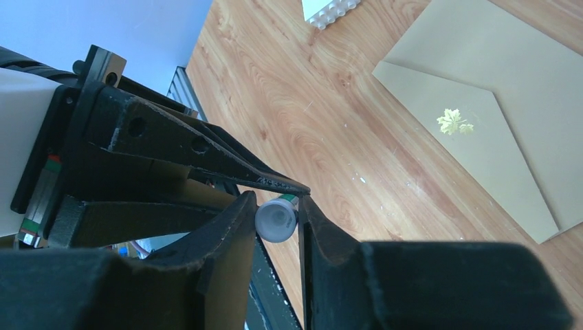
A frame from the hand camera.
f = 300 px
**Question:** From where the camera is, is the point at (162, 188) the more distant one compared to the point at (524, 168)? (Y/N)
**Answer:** N

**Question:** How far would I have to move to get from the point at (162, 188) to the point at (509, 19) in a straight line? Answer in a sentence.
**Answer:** Measured in 3D, the distance from the point at (162, 188) to the point at (509, 19) is 29.4 centimetres.

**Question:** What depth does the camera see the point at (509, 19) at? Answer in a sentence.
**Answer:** In camera coordinates, the point at (509, 19) has a depth of 24.1 centimetres.

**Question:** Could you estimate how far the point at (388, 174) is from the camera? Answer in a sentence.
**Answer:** The photo places the point at (388, 174) at a depth of 31.9 centimetres.

